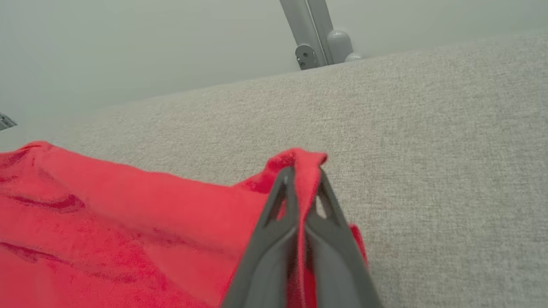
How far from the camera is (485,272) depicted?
13.7cm

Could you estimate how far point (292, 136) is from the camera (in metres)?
0.24

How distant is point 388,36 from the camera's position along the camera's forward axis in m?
0.55

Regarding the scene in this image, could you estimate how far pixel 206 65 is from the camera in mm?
691

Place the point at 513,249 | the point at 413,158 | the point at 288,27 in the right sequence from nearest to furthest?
1. the point at 513,249
2. the point at 413,158
3. the point at 288,27

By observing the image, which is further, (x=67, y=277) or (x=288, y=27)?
(x=288, y=27)

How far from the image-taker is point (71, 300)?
7.69 inches

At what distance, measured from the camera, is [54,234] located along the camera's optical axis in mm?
204

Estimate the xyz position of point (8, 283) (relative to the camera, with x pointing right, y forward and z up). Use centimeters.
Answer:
(-17.2, 22.3, -8.4)

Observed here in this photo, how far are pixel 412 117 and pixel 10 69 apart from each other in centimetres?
101.2

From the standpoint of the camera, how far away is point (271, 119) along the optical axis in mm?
270

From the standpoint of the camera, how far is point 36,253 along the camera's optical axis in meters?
0.22

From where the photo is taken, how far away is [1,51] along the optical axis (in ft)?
2.71

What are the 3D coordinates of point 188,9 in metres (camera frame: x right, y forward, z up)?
(-0.151, 0.604, 0.257)

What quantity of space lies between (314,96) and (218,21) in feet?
1.32

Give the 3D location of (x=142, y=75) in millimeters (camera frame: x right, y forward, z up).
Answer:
(-291, 763, 174)

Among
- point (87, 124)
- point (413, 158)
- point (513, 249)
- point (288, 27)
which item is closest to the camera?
point (513, 249)

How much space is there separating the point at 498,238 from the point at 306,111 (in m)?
0.15

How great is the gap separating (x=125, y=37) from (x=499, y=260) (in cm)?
73.4

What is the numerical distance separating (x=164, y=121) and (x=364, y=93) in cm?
19.3

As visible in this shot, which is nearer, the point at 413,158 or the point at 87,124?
the point at 413,158

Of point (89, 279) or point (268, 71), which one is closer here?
point (89, 279)
